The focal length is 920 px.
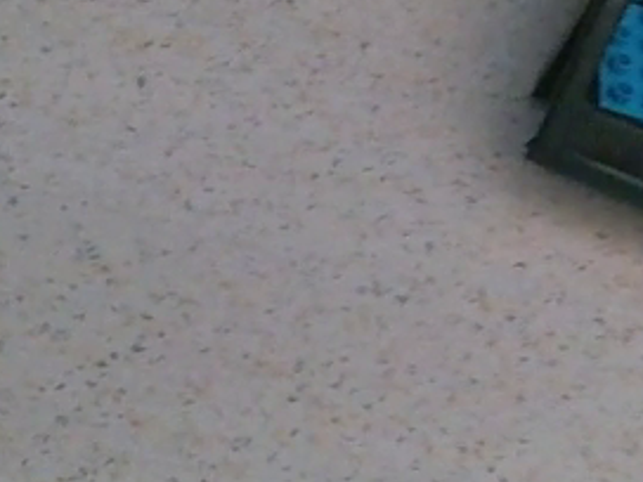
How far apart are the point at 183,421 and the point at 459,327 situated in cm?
10.4

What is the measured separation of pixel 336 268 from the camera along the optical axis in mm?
332

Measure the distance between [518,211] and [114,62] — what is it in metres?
0.168

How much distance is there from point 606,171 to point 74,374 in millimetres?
201

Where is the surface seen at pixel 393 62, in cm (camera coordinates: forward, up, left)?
(38.6, 7.5, -3.0)

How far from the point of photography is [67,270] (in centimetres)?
31.0

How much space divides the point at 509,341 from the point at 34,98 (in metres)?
0.196

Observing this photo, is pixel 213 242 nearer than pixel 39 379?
No

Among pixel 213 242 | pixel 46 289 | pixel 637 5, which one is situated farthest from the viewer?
pixel 637 5

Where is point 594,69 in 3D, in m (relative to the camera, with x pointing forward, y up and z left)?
(0.328, 0.061, -0.098)

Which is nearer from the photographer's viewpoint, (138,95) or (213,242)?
(213,242)

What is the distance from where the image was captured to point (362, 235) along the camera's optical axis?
341 millimetres

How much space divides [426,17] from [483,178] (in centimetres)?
8.4

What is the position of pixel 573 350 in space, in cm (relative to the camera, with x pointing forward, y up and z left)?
(33.5, -4.0, -9.2)

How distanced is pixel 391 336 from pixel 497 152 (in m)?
0.098

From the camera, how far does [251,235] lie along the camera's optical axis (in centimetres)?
33.1

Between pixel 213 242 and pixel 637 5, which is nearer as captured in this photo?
pixel 213 242

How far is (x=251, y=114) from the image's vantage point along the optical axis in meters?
0.358

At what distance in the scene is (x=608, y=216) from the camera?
0.369m

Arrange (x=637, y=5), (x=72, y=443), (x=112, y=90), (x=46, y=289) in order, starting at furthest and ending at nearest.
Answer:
(x=637, y=5), (x=112, y=90), (x=46, y=289), (x=72, y=443)

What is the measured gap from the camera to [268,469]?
291mm

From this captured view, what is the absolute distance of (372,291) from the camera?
33.0 centimetres

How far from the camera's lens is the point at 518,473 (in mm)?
307
